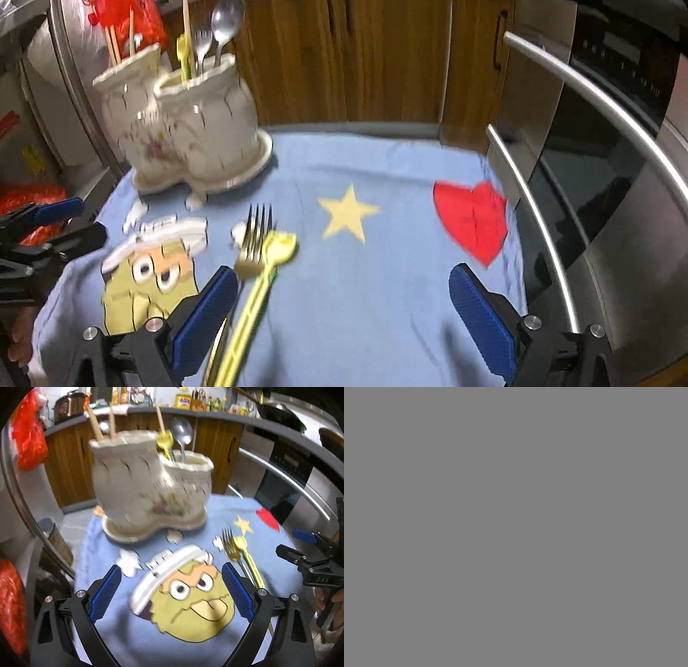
<question>From where this photo was taken, how far away is the yellow utensil at (165, 443)? Answer in cm. Round it.</question>
<answer>The depth is 17 centimeters.</answer>
<question>Determine the additional camera distance of the spoon at (183, 434) over the white ceramic double-cup utensil holder at (150, 490). Answer in cm. Round it.</question>
<answer>Around 3 centimeters deeper.</answer>
<question>Distance from camera: which is greater, the surface at (248, 508) or the surface at (138, 590)?</question>
<answer>The more distant is the surface at (248, 508).</answer>
<question>Depth of the surface at (161, 621) from the viewer? Answer in cm. Round it.</question>
<answer>Maybe 13 centimeters.</answer>
<question>Please tell me whether the surface at (188, 489) or the surface at (223, 443) is farther from the camera.</question>
<answer>The surface at (223, 443) is further.</answer>
